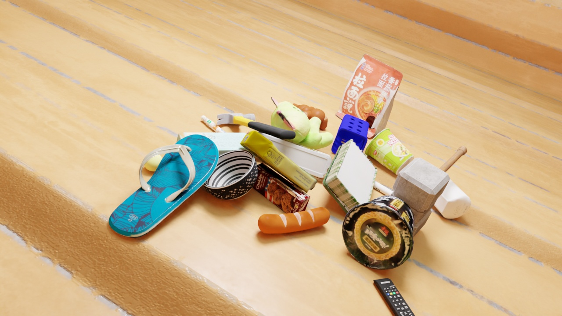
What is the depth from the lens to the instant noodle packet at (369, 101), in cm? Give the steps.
Edges: (400, 72), (368, 138)
True span across the view ≈ 23.4 cm
Apparent span = √((400 − 368)² + (138 − 72)²) = 73 px
Focal length ≈ 400 px
Distance = focal length × true span ÷ apparent span = 400 × 23.4 ÷ 73 = 128.2 cm
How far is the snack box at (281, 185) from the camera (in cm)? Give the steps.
Edges: (257, 175), (305, 210)
True span across the view ≈ 13.0 cm
Apparent span = √((305 − 257)² + (210 − 175)²) = 59 px
Distance = focal length × true span ÷ apparent span = 400 × 13.0 ÷ 59 = 88.1 cm
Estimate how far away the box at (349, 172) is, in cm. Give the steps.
Edges: (333, 157), (369, 200)
True span across the view ≈ 13.3 cm
Apparent span = √((369 − 333)² + (200 − 157)²) = 56 px
Distance = focal length × true span ÷ apparent span = 400 × 13.3 ÷ 56 = 95.0 cm
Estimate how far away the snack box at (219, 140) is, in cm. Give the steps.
Edges: (177, 140), (242, 140)
True span across the view ≈ 15.4 cm
Apparent span = 242 − 177 = 65 px
Distance = focal length × true span ÷ apparent span = 400 × 15.4 ÷ 65 = 94.8 cm
